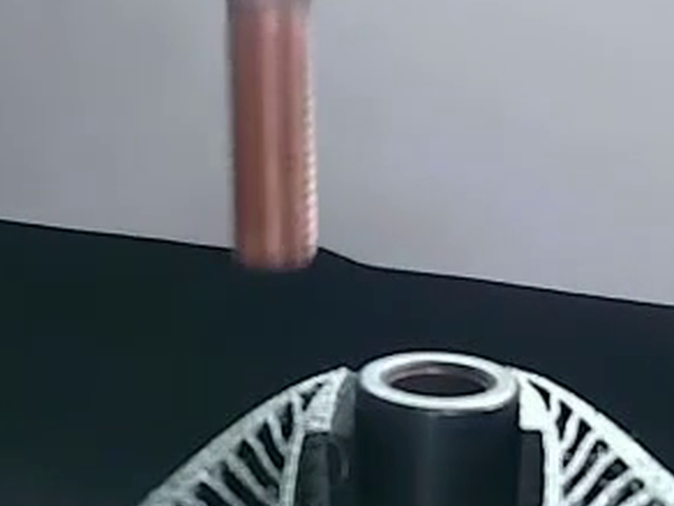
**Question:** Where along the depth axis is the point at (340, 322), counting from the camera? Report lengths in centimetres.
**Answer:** 56.6 cm

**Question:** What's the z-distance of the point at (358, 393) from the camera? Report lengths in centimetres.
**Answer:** 12.5 cm

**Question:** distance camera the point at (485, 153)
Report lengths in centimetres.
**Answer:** 54.0 cm

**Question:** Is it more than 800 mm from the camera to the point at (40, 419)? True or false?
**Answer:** false

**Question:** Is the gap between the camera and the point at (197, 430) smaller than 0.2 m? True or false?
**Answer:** false

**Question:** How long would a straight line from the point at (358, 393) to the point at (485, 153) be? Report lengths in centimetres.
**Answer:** 42.8 cm

